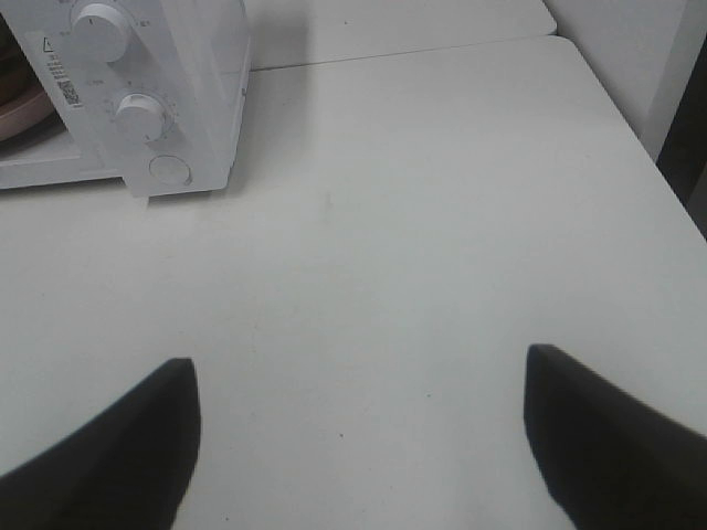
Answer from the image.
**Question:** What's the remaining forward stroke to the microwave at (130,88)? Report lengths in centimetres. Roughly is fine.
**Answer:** About 37 centimetres.

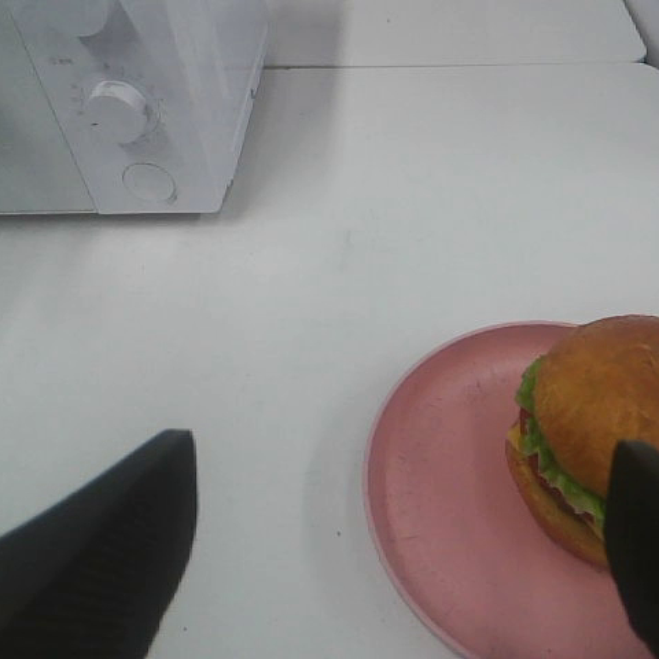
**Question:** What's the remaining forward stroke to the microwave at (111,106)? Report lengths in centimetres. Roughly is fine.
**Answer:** About 36 centimetres.

